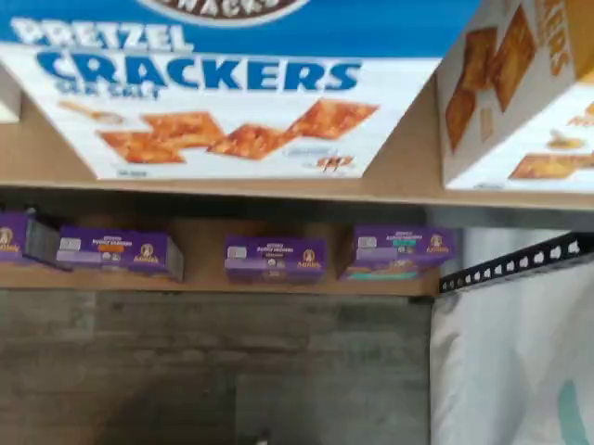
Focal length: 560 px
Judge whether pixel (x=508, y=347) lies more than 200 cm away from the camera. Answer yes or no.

no

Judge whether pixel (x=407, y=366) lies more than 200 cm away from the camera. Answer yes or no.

no

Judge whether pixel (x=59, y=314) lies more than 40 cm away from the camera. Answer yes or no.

yes

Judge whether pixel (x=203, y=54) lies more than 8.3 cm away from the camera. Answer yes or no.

yes

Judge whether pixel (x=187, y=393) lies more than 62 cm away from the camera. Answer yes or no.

yes

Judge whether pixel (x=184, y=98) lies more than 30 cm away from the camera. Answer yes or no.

no

